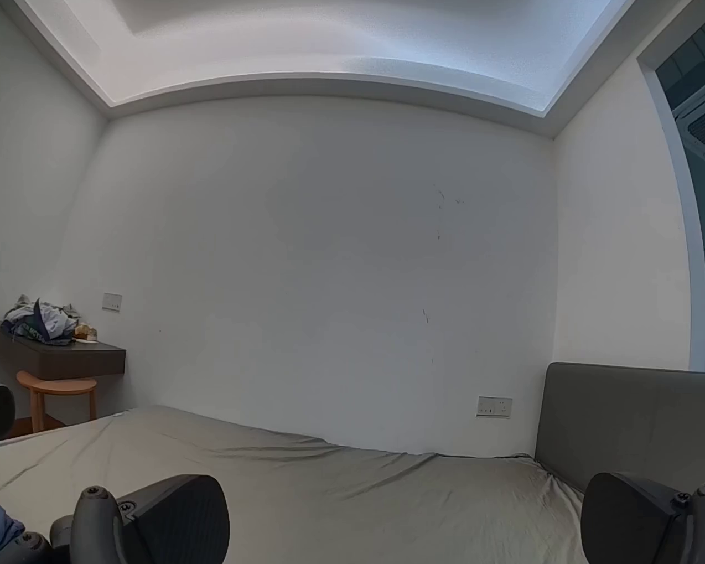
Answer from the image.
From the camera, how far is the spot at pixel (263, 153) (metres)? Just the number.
1.662
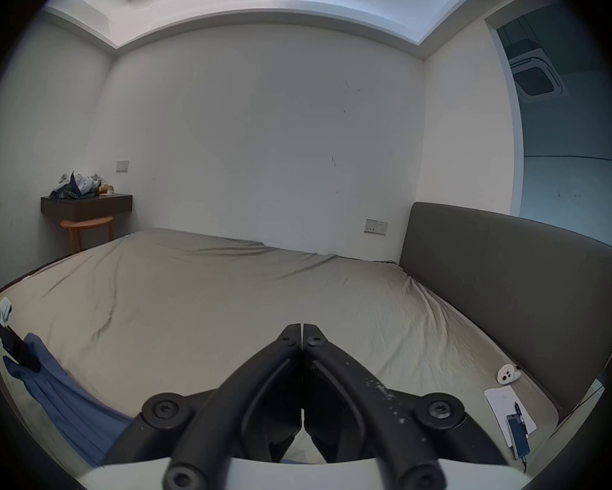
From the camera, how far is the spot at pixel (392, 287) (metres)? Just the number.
1.007
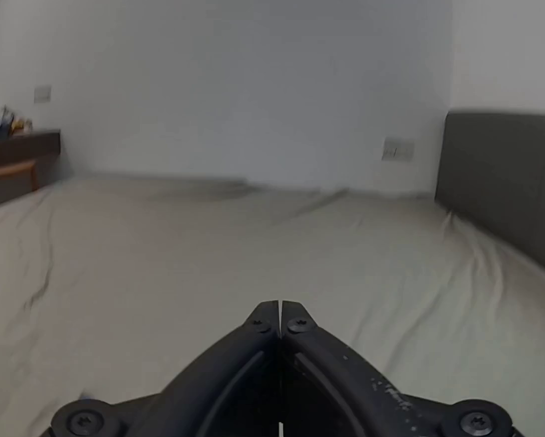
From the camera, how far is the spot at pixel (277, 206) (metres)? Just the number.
1.160
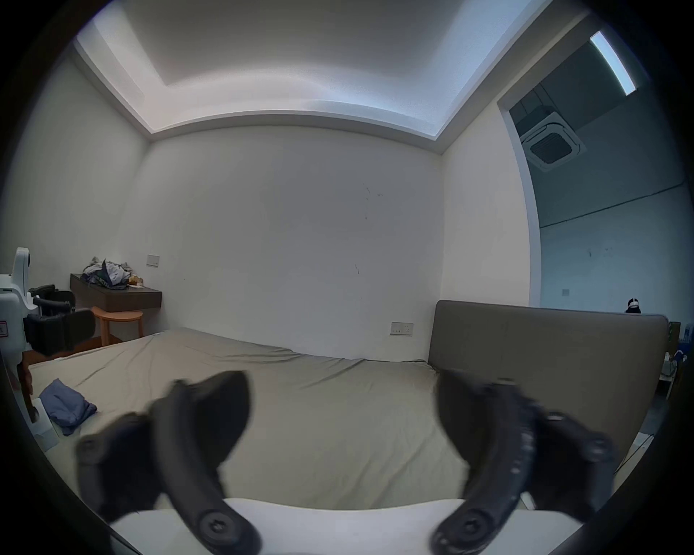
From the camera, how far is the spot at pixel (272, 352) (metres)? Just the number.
1.267
